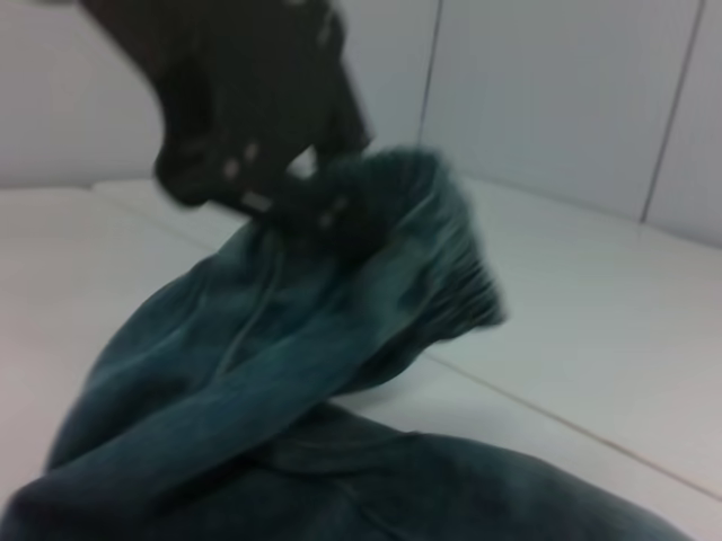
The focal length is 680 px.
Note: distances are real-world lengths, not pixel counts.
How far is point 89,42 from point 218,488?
22.27 inches

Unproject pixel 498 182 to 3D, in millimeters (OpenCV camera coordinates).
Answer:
(208, -145, 1097)

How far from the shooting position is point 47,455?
29.7cm

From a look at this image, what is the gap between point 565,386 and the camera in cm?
43.5

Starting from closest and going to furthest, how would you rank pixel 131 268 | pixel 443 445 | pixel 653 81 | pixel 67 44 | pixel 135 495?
pixel 135 495 < pixel 443 445 < pixel 131 268 < pixel 67 44 < pixel 653 81

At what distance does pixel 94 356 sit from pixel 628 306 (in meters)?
0.446

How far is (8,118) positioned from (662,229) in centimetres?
79.6

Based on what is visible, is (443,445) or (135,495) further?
(443,445)

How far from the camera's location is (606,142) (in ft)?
3.144

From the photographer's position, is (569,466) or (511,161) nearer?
(569,466)

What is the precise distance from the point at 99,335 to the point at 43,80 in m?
0.378

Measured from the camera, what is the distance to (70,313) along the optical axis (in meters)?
0.434

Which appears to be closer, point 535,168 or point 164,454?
point 164,454

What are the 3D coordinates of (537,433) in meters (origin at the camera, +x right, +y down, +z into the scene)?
(0.092, 0.088, 0.374)

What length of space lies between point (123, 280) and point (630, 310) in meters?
0.418

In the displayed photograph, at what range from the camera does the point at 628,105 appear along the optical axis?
925mm

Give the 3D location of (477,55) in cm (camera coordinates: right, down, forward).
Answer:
(16.7, -33.2, 105.1)

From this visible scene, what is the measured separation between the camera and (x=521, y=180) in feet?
3.497

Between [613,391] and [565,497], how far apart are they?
0.566 ft

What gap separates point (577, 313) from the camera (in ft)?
1.876

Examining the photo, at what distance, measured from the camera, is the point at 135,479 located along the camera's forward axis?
0.239 metres

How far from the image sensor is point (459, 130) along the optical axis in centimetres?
110.4

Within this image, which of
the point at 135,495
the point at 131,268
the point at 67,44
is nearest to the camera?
the point at 135,495
